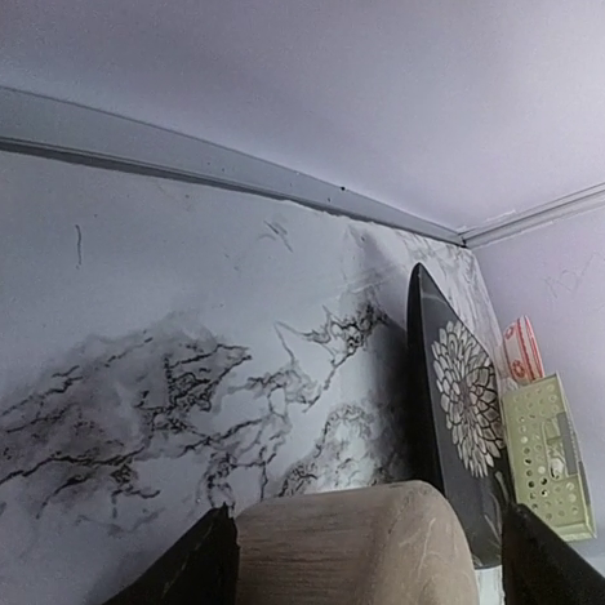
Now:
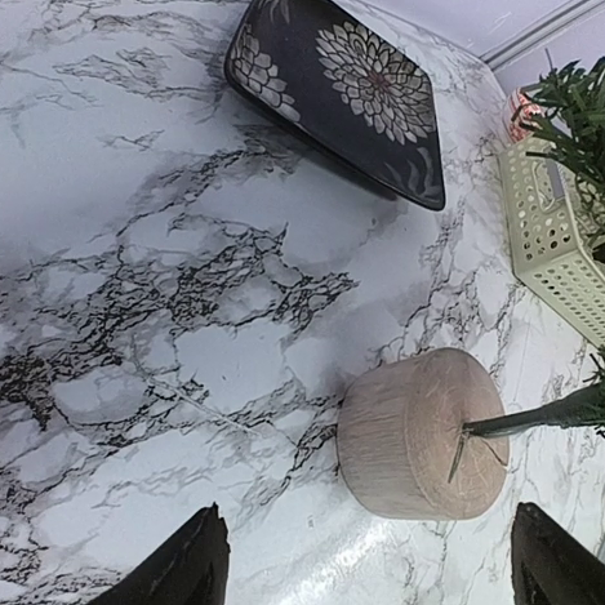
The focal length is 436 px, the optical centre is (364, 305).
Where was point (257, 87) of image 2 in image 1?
hidden
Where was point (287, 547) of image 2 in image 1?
out of view
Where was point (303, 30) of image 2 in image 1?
[425, 357]
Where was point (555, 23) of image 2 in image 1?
[546, 215]
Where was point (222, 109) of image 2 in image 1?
hidden
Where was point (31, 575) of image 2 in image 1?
out of view
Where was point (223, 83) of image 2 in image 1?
hidden
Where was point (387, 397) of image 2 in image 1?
out of view
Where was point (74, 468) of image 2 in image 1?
out of view
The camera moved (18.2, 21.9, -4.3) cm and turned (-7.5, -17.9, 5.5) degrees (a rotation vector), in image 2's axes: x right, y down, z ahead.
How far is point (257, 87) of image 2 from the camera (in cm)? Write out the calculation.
Same point in image 1: hidden, so can't triangulate
Depth by eye ≈ 24.5 cm
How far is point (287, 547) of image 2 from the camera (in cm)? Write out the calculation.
Same point in image 1: out of view, so can't triangulate
Depth by eye ≈ 18.2 cm
